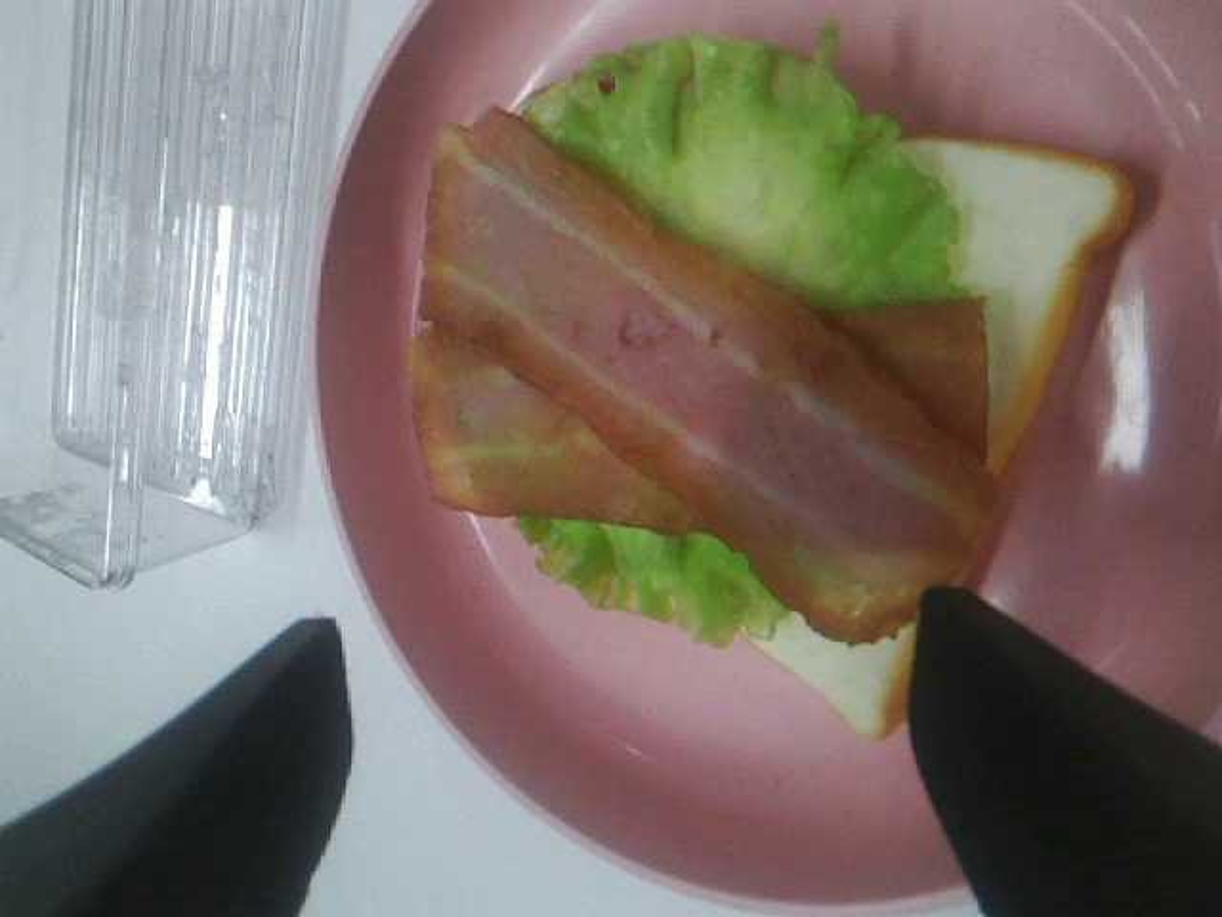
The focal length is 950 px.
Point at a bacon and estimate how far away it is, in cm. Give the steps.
Location: (697, 367)
Opposite edges: (620, 458), (760, 281)
Span in the image = sqrt((760 - 620)^2 + (458 - 281)^2) = 226 px
True span: about 4.4 cm
Depth = focal length * true span / span in the image = 950 * 4.4 / 226 = 18.5 cm
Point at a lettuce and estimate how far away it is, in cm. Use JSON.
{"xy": [739, 142], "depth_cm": 17.7}
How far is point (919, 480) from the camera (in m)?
0.15
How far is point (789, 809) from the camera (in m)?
0.19
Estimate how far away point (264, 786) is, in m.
0.09
